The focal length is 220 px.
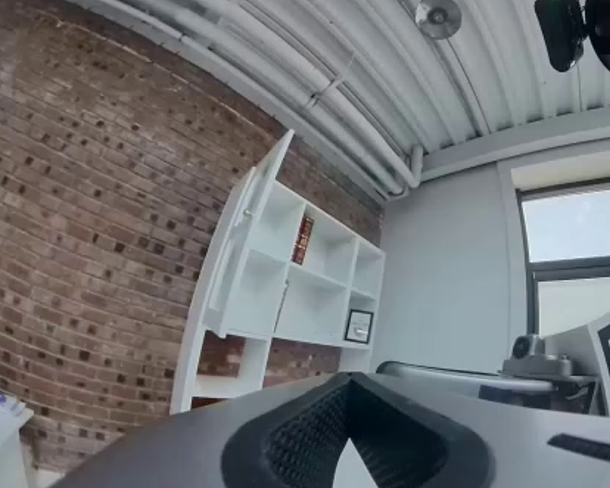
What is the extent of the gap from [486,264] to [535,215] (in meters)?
0.702

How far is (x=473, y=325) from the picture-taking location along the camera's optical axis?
1.056 metres

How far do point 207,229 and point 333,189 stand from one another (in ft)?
3.166

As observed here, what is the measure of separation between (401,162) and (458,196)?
1.791 ft

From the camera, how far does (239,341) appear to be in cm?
109.9

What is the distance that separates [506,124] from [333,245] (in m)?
1.623

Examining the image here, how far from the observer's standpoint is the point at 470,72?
0.990 meters

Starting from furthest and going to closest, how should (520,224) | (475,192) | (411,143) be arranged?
(411,143), (475,192), (520,224)

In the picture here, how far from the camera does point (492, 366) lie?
34.46 inches

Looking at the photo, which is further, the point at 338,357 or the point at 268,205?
the point at 338,357

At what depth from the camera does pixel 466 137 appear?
1423mm

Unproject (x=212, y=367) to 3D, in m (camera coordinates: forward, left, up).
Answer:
(0.990, 0.471, -0.594)

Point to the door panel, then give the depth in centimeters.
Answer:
(236, 269), 55.6 centimeters

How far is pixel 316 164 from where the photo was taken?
1.593 metres

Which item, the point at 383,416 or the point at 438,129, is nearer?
the point at 383,416

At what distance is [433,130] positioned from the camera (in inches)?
58.92

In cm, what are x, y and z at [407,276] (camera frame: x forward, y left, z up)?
(154.9, -77.0, -24.3)

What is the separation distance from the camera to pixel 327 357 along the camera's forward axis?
1417 millimetres
